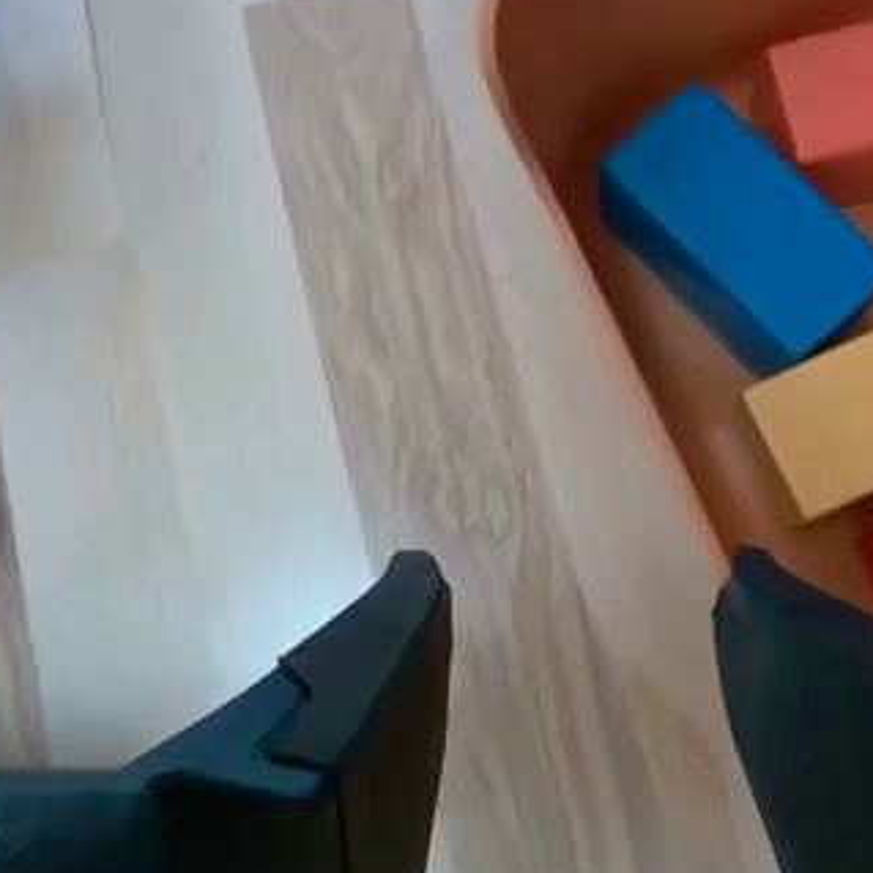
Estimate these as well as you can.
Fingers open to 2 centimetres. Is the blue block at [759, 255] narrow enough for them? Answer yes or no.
no
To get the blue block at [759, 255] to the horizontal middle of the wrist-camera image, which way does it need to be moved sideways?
left
